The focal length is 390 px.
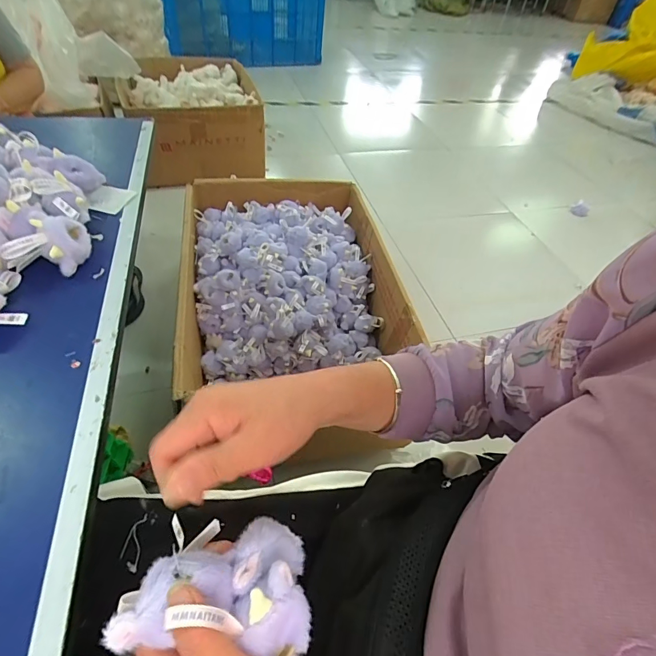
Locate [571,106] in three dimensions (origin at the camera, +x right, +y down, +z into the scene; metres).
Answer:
(1.412, -1.284, 2.288)

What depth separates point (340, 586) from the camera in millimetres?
319

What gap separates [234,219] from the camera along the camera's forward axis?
1.07 metres

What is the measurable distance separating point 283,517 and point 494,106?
9.094ft

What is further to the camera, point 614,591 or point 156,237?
point 156,237

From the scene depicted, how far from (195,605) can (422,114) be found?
2298 mm

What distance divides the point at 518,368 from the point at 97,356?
0.39m

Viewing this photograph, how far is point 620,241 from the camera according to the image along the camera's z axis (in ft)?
5.33

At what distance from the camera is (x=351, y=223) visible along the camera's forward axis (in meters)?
1.12

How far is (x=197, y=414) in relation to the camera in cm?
25.3

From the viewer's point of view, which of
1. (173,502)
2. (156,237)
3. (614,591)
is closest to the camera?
(614,591)

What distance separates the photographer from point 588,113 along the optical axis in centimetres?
227.0

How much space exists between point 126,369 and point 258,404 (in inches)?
32.29

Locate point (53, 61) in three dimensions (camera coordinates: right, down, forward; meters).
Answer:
(-0.825, -0.803, 1.189)

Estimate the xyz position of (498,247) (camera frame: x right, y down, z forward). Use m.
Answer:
(0.679, -0.321, 1.569)

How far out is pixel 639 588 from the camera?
0.17m

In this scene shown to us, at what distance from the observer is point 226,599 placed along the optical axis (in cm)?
24.4

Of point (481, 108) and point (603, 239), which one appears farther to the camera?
point (481, 108)

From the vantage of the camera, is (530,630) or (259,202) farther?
(259,202)

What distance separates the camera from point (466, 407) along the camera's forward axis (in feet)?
1.21

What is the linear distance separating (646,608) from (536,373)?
0.17 m

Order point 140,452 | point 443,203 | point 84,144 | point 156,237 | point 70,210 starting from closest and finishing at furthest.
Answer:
1. point 70,210
2. point 84,144
3. point 140,452
4. point 156,237
5. point 443,203

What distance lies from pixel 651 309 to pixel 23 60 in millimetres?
1243
